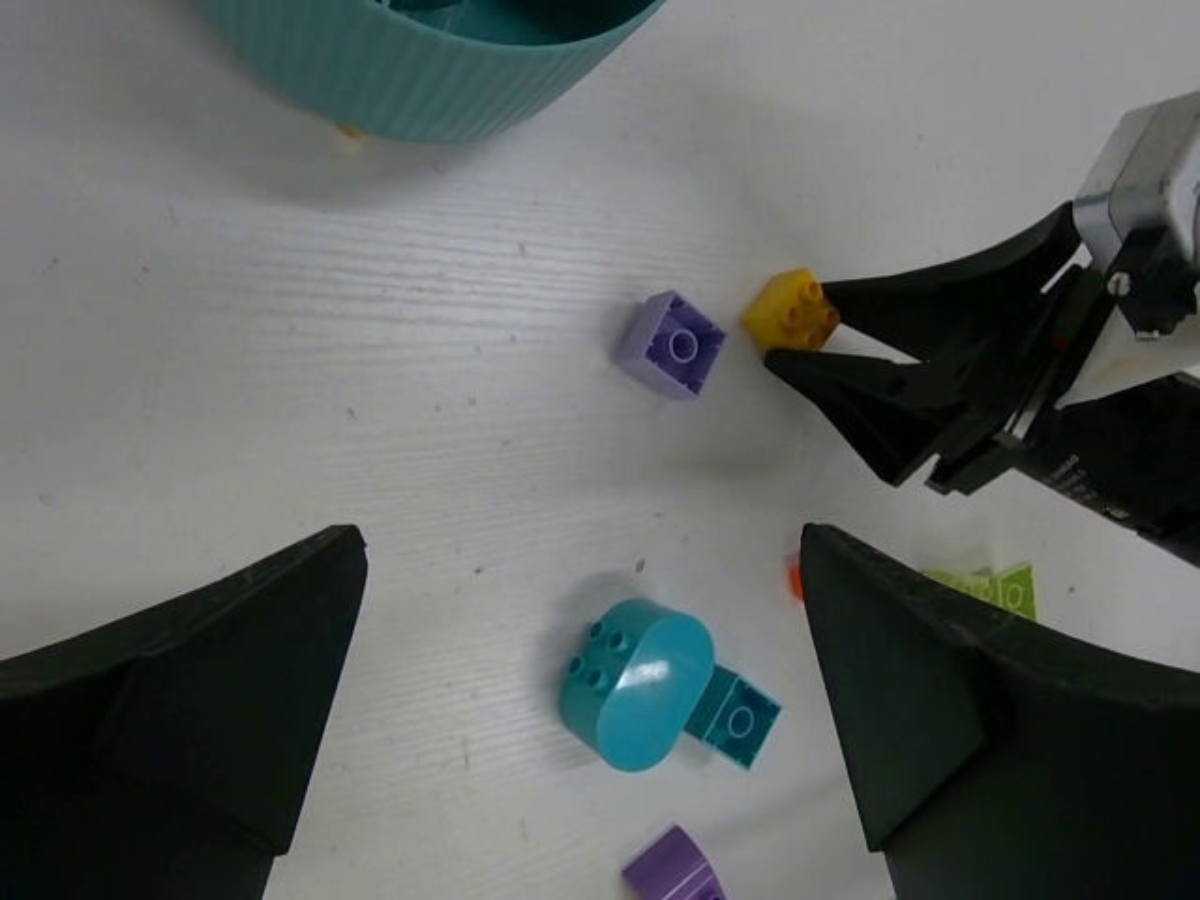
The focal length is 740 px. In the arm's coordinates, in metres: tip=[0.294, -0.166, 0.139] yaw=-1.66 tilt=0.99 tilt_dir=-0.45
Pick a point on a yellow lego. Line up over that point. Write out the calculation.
Yellow lego: at (790, 317)
Where the gripper would land: (418, 511)
Gap right in the picture ≈ 0.159 m
Gap up in the picture ≈ 0.081 m
Picture right, in the arm's axes = (cos(yaw), sin(yaw)) = (cos(-1.66), sin(-1.66)) = (-0.089, -0.996)
Picture up, in the arm's axes = (-sin(yaw), cos(yaw)) = (0.996, -0.089)
Move = gap right * picture right + gap up * picture up = 0.159 * (-0.089, -0.996) + 0.081 * (0.996, -0.089) = (0.067, -0.166) m
Goal = tip + move = (0.294, -0.166) + (0.067, -0.166) = (0.361, -0.332) m
Length of the move = sqrt(0.067^2 + (-0.166)^2) = 0.179 m
Lined up before moving (within 0.02 m)? 0.179 >= 0.02, so no
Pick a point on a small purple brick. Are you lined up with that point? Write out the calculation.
Small purple brick: at (668, 351)
Where the gripper would land: (418, 511)
Gap right in the picture ≈ 0.094 m
Gap up in the picture ≈ 0.061 m
Picture right, in the arm's axes = (cos(yaw), sin(yaw)) = (cos(-1.66), sin(-1.66)) = (-0.089, -0.996)
Picture up, in the arm's axes = (-sin(yaw), cos(yaw)) = (0.996, -0.089)
Move = gap right * picture right + gap up * picture up = 0.094 * (-0.089, -0.996) + 0.061 * (0.996, -0.089) = (0.052, -0.099) m
Goal = tip + move = (0.294, -0.166) + (0.052, -0.099) = (0.346, -0.265) m
Length of the move = sqrt(0.052^2 + (-0.099)^2) = 0.112 m
Lined up (within 0.02 m)? 0.112 >= 0.02, so no
